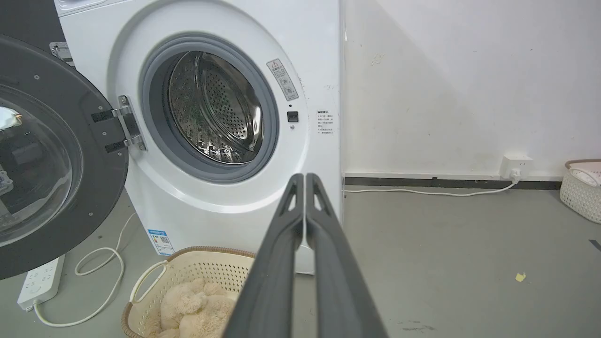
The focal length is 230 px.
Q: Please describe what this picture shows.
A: A gripper points toward a white front-loading washing machine on a grey floor, with a basket holding fluffy beige material in front of it, a power strip to the left, and another basket by the wall on the right.
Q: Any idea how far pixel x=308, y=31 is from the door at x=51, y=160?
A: around 56.9 cm
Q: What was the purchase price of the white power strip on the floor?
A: The photo cannot tell.
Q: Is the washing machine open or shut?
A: It is open.
